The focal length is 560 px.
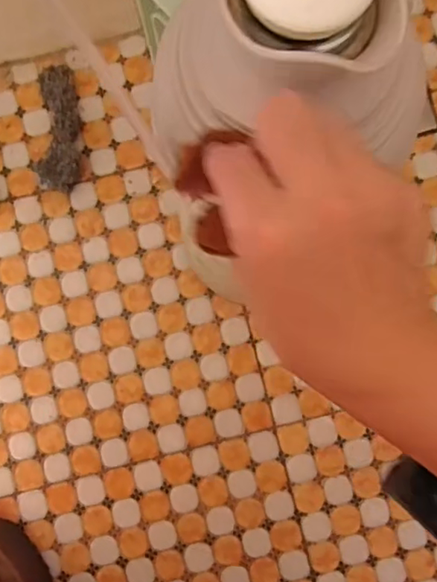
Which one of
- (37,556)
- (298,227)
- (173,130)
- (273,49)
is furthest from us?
(37,556)

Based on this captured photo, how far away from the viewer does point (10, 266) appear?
593 mm

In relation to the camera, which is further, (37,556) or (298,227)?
(37,556)

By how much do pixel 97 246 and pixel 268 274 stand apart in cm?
41.2

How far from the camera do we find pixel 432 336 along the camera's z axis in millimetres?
226

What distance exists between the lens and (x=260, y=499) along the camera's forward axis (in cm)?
54.9

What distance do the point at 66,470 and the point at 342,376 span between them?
419mm

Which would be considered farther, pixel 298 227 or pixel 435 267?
pixel 435 267

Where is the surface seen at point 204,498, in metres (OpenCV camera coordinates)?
(-0.014, 0.209, 0.551)

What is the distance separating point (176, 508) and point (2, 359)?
0.775 feet

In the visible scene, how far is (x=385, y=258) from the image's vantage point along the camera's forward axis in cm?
21.3

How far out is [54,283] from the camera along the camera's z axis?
58.8 centimetres

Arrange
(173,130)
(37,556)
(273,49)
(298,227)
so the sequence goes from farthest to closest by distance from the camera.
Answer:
(37,556) > (173,130) > (273,49) > (298,227)

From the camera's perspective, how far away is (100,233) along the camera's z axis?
59.6 centimetres

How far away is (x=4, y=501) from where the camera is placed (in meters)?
0.556

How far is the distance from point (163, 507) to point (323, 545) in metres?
0.166

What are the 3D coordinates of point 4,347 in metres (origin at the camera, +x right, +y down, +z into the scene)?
(-0.222, 0.059, 0.578)

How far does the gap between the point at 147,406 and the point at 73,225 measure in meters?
0.206

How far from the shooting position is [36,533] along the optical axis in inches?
21.64

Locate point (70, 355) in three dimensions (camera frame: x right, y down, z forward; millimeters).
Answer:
(-153, 67, 577)

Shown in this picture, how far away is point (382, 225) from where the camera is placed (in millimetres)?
209

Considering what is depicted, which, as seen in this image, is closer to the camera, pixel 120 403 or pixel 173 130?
pixel 173 130

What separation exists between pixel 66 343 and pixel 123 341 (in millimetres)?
60
